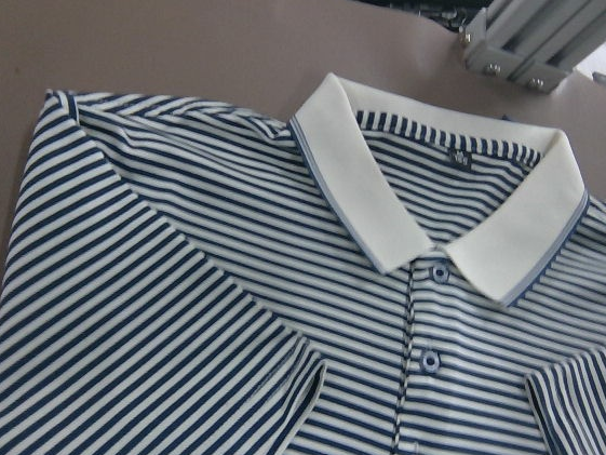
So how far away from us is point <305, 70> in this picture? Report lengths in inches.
The camera is 11.9 in from point <305, 70>.

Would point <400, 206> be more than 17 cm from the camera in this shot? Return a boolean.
True

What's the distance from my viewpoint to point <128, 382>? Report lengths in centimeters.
I'd say 21.6 cm.

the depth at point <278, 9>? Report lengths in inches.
The depth is 12.3 in.

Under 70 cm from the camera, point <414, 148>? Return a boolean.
True

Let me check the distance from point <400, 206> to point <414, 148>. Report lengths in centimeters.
Roughly 4.0 cm.

